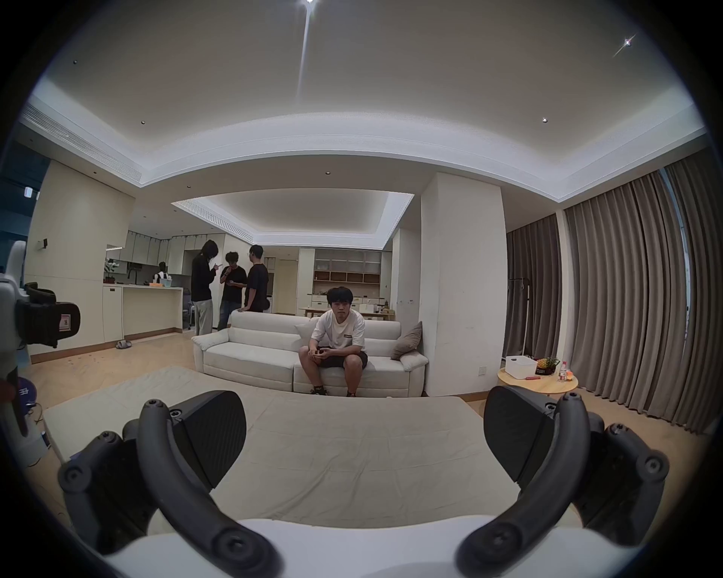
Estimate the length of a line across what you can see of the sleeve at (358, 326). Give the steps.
True span ≈ 27.7 cm
Edges: (357, 345), (359, 314)
Apparent span = √((359 - 357)² + (345 - 314)²) = 31 px
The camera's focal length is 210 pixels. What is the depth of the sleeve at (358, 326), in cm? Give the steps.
Depth = focal length × true span / apparent span = 210 × 27.7 / 31 = 187.6 cm
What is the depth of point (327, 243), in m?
5.874
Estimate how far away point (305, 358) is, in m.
1.859
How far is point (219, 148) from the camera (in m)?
1.772
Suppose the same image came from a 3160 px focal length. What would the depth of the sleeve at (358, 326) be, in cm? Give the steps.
Depth = focal length × true span / apparent span = 3160 × 27.7 / 31 = 2823.6 cm
